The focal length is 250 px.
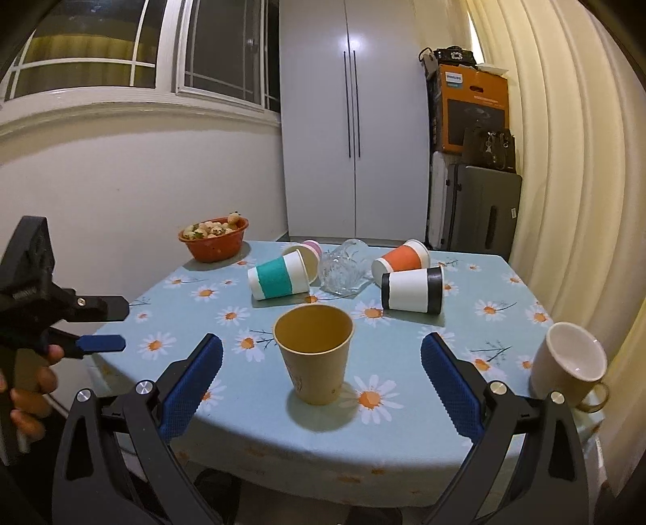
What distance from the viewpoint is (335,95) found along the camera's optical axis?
1363 millimetres

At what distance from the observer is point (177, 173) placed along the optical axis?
0.784 meters

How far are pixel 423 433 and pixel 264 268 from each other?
32.2 centimetres

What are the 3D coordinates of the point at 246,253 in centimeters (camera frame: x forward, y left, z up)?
(60.4, 18.5, 3.7)

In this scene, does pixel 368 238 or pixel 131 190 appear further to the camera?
pixel 368 238

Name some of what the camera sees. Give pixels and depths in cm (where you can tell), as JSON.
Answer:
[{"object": "glass mug", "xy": [343, 270]}, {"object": "bench", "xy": [403, 436], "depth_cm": 18.3}, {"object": "black-and-white cup", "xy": [412, 289], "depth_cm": 33.0}, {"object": "teal-banded cup", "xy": [279, 278], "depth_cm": 38.5}, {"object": "tan paper cup", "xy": [314, 355], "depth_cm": 18.2}, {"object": "cream mug", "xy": [569, 369]}]

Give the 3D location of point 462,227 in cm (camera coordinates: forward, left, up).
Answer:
(108.7, -71.2, 20.8)

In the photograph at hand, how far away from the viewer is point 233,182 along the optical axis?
117.0cm

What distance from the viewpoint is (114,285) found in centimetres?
55.9

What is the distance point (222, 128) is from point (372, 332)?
3.763 ft

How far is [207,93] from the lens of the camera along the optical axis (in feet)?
2.651

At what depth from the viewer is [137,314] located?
368 mm

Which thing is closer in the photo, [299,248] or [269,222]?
[299,248]

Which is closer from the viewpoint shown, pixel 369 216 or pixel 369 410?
pixel 369 410

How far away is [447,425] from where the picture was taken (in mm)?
183

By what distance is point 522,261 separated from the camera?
0.933 meters

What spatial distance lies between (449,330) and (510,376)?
117mm

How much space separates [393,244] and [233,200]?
1123 millimetres
